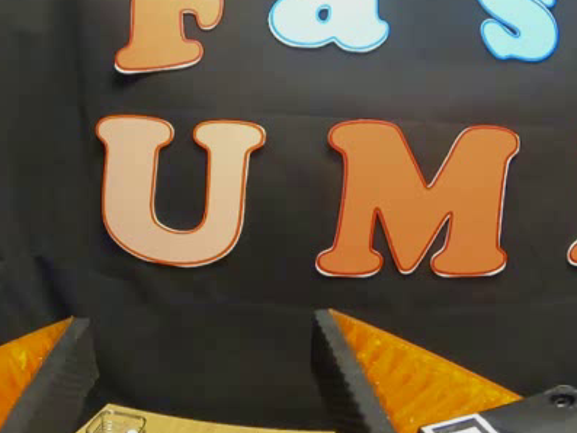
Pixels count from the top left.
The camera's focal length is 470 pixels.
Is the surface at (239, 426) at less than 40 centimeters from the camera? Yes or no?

No

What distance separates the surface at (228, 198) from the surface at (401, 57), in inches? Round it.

I'd say 17 inches.

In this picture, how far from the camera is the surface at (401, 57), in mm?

Somewhere near 802 millimeters.

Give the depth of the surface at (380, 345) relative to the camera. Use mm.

The camera is 137 millimeters from the surface at (380, 345).

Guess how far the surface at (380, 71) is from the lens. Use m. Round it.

0.81 meters or so.

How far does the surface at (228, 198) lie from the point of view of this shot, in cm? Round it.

Roughly 83 centimeters from the viewpoint.

